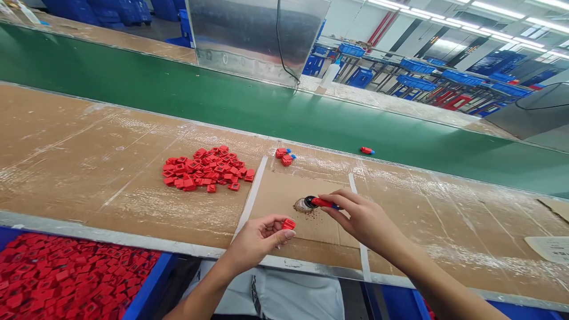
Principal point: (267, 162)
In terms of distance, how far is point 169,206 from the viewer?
0.290 meters

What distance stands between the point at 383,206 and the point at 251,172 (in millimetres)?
381

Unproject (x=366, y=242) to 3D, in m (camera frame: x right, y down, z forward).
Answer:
(0.143, 0.154, 0.206)

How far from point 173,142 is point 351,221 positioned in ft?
1.578

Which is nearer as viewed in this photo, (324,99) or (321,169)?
(321,169)

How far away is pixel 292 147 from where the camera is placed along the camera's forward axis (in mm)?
477

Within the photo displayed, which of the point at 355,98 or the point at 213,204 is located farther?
the point at 355,98

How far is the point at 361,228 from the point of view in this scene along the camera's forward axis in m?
0.207

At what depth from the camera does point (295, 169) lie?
41.3cm

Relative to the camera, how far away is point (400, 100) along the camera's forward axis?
112.8 cm

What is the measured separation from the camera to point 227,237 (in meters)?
0.269

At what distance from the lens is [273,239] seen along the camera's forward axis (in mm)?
227

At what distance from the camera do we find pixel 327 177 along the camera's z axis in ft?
1.363

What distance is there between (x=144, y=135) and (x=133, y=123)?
0.264ft

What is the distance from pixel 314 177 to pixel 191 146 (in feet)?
1.218

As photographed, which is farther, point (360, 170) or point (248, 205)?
point (360, 170)

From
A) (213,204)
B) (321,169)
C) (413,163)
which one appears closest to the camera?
(213,204)

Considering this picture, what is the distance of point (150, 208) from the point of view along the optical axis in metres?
0.283

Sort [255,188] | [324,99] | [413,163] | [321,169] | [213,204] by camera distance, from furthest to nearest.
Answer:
1. [324,99]
2. [413,163]
3. [321,169]
4. [255,188]
5. [213,204]

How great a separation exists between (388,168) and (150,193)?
2.325 ft

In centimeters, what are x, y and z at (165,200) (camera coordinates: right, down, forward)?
(-21.7, 10.4, 29.7)

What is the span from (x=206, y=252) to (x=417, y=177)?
70.1cm

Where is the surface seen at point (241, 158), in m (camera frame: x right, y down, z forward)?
(-0.076, -0.017, 0.405)
